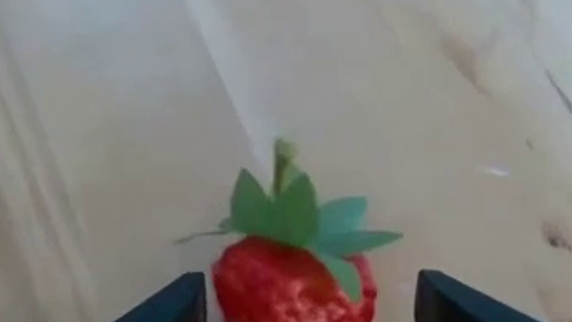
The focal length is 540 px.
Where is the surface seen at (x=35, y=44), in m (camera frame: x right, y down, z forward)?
(-0.067, -0.031, 0.144)

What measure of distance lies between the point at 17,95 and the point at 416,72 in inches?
4.05

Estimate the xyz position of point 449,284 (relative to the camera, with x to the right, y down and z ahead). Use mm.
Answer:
(30, 23, 98)

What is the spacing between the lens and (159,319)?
8.0 centimetres

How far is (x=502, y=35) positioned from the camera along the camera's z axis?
0.138 m

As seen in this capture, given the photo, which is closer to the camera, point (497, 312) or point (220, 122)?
point (497, 312)

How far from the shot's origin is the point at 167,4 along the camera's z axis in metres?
0.146

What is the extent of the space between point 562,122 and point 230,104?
0.080 m

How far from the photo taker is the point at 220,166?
0.132m

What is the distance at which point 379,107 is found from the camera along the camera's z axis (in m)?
0.135

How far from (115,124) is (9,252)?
0.041 meters

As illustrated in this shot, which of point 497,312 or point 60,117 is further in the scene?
point 60,117

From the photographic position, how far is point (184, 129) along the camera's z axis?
0.135 meters

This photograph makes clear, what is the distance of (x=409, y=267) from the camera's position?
12.3 cm

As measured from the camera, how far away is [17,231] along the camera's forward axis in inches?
5.11

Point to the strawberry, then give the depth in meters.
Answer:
(292, 309), 0.097 meters

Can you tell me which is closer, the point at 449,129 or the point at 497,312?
the point at 497,312

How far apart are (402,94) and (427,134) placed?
0.012 m
